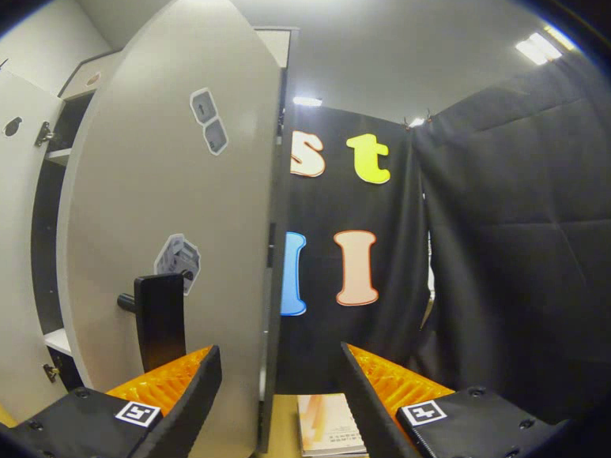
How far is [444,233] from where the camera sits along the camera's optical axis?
2.754ft

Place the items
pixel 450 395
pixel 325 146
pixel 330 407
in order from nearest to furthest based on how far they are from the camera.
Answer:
pixel 450 395, pixel 330 407, pixel 325 146

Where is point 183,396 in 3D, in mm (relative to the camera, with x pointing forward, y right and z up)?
(74, -49, -80)

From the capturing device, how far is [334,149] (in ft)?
3.301

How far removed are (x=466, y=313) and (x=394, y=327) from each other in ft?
1.058

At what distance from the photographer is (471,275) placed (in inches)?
26.61

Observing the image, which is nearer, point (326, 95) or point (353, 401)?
point (353, 401)

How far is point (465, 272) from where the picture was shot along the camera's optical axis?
70.7cm

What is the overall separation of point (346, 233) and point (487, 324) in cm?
61.8

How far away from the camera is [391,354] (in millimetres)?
859

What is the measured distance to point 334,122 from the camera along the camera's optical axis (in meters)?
1.056

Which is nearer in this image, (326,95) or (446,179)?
(446,179)

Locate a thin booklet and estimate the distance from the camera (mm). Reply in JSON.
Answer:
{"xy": [330, 426], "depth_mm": 424}

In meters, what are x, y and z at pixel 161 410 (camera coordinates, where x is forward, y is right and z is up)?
(0.059, -0.052, -0.078)

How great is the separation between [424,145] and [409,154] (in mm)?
96

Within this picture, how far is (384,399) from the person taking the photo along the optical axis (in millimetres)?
77

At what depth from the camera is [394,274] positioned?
92.7cm

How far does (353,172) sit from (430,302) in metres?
0.677
